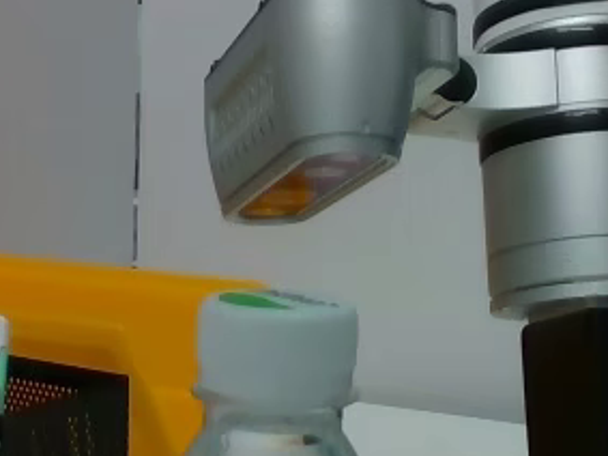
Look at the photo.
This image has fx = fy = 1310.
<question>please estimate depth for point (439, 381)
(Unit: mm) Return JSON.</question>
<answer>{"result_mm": 921}</answer>
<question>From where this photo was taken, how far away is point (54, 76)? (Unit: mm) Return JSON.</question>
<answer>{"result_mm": 857}</answer>
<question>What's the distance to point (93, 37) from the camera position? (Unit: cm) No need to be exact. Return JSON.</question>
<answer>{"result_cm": 89}</answer>
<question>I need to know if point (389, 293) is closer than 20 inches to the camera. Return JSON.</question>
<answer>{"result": false}</answer>
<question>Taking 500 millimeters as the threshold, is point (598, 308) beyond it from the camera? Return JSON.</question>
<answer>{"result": false}</answer>
